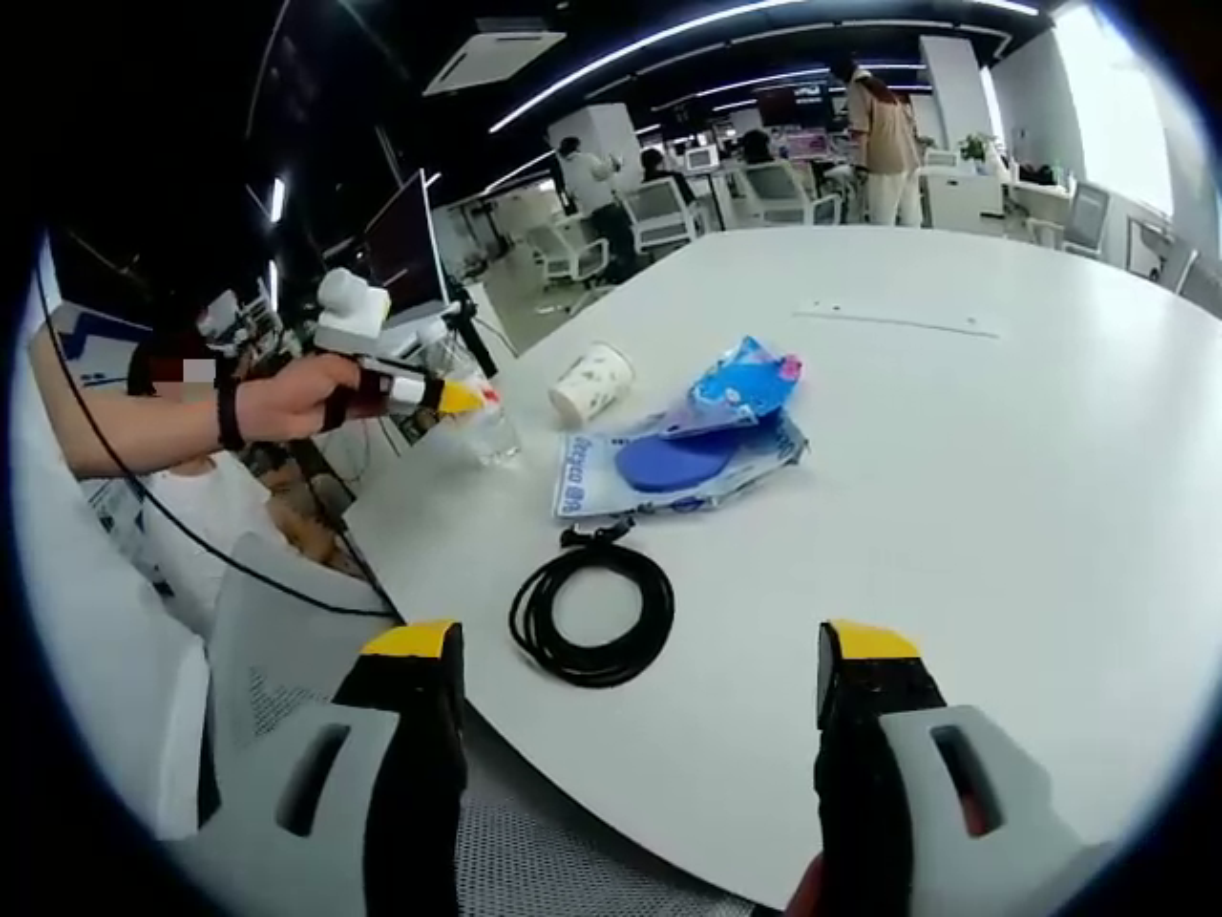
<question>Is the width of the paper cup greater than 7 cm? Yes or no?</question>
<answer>No</answer>
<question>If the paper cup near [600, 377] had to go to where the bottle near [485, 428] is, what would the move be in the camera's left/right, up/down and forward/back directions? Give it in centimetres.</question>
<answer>11.7 to the left, 5.5 down and 2.6 back</answer>
